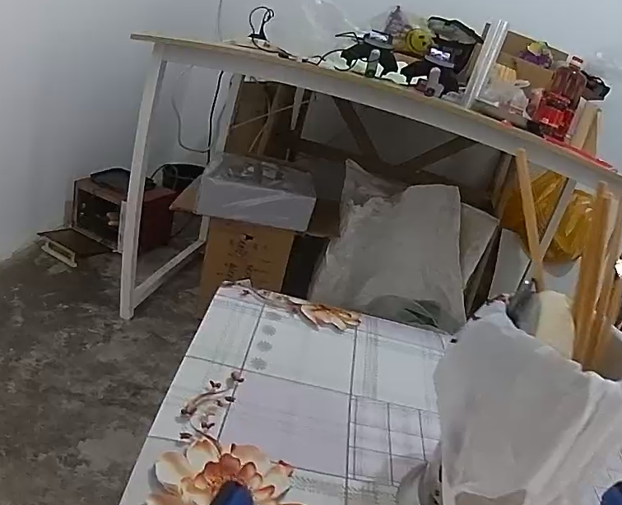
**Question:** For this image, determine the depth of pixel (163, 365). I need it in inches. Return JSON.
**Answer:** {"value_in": 45.2}

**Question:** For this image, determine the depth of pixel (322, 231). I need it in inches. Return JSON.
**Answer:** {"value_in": 51.8}

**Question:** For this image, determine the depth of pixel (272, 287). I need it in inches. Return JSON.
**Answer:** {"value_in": 52.8}

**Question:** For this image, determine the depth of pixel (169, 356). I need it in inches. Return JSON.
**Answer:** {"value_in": 46.7}

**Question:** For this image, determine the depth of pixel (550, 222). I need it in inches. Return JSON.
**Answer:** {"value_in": 56.8}

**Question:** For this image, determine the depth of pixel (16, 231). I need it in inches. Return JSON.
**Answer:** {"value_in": 57.1}

